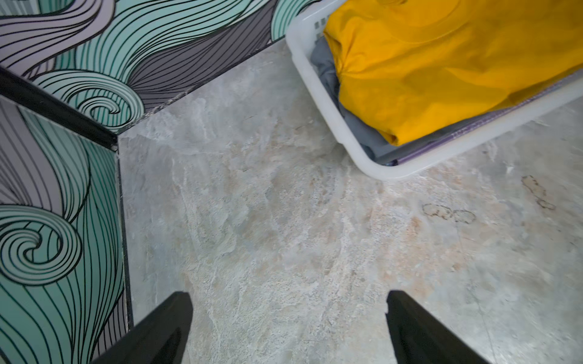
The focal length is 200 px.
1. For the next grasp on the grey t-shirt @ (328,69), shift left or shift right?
right
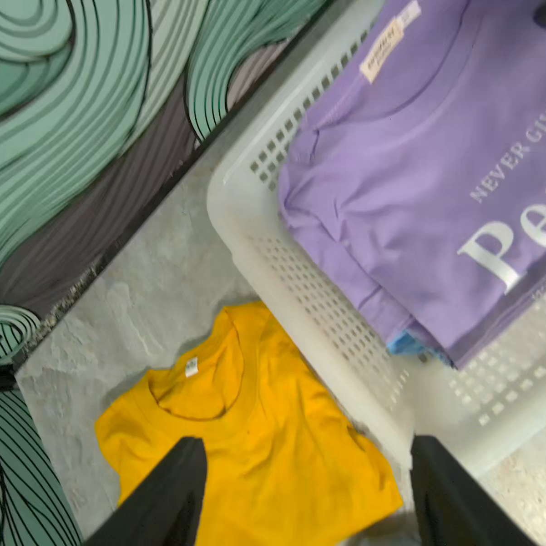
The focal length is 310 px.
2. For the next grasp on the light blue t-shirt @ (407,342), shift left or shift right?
right
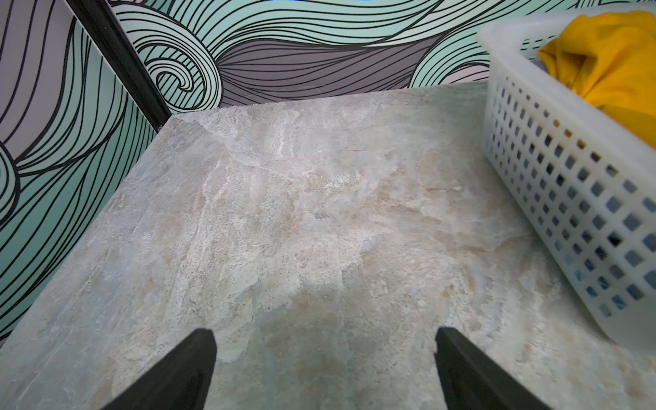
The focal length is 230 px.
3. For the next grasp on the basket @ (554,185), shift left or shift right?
right
